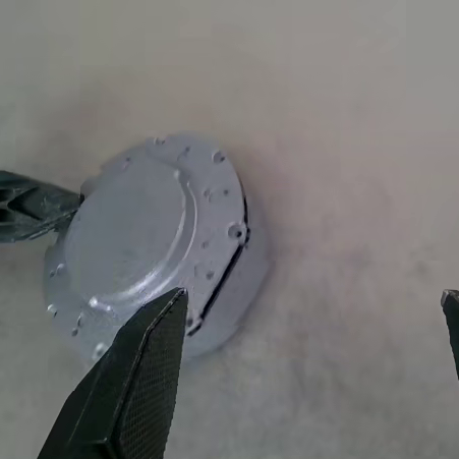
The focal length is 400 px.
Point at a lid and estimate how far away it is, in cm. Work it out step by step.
Pixel: (134, 234)
Endpoints: (57, 324), (246, 199)
Size in the image = √((246 - 57)² + (324 - 199)²) = 227 px
Actual size ≈ 8.8 cm
Distance from the camera = focal length × actual size / size in the image = 400 × 8.8 / 227 = 15.5 cm
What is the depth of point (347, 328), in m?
0.139
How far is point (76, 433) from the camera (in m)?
0.059
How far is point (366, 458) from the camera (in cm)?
12.1
